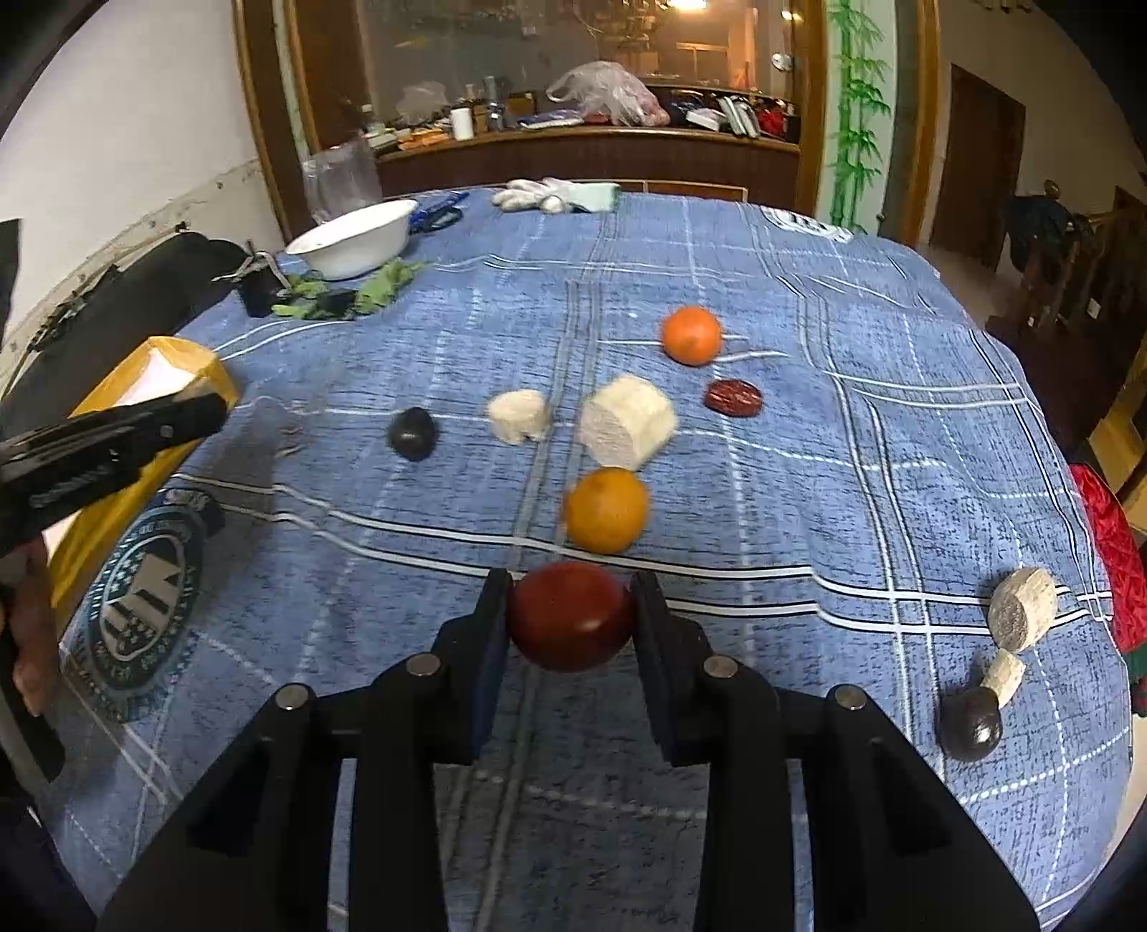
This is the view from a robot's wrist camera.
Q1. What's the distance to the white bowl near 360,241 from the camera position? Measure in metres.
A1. 0.353 metres.

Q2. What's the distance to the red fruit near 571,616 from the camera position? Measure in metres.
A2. 0.098 metres.

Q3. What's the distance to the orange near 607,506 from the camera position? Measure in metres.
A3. 0.147 metres.

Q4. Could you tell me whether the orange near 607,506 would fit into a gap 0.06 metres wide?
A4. Yes.

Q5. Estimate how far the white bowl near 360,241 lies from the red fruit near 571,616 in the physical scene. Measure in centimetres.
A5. 41.7 centimetres.

